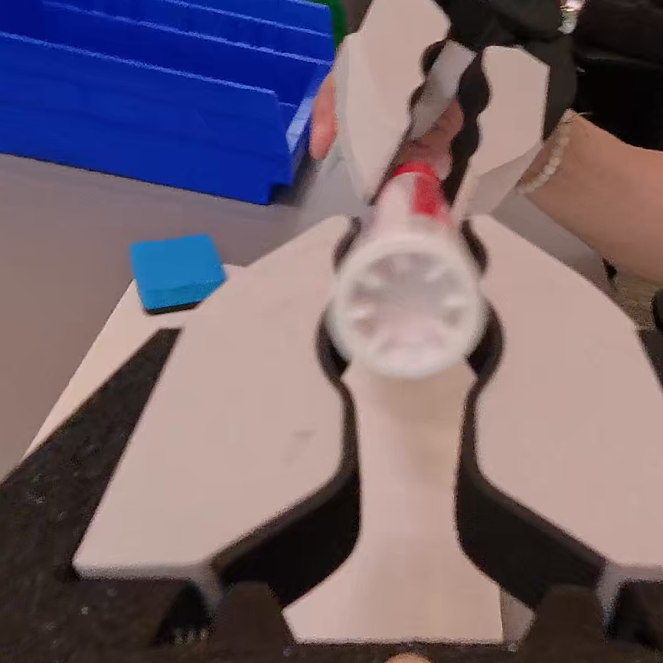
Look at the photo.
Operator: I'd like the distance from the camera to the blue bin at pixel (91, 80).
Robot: 0.435 metres.
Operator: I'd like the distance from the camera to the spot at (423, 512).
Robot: 0.318 metres.
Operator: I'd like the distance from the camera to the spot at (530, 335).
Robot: 0.089 metres.
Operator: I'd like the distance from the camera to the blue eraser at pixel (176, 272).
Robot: 0.395 metres.
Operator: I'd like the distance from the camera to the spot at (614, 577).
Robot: 0.061 metres.
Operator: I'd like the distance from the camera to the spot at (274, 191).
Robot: 0.514 metres.
